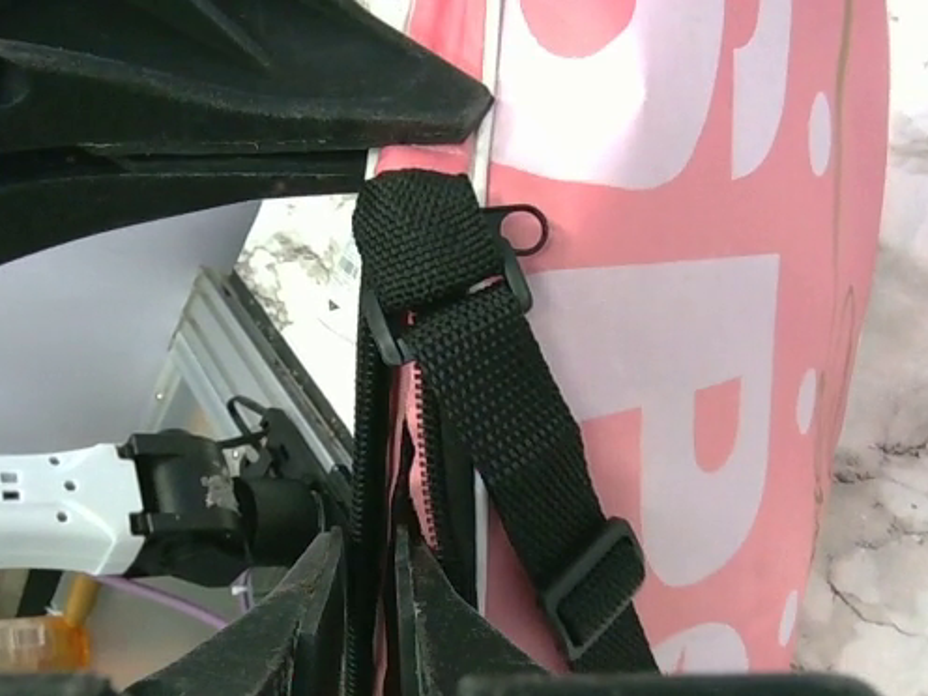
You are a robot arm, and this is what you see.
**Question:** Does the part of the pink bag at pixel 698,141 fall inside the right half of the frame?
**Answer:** Yes

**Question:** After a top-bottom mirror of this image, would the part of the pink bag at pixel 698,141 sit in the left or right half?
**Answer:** Right

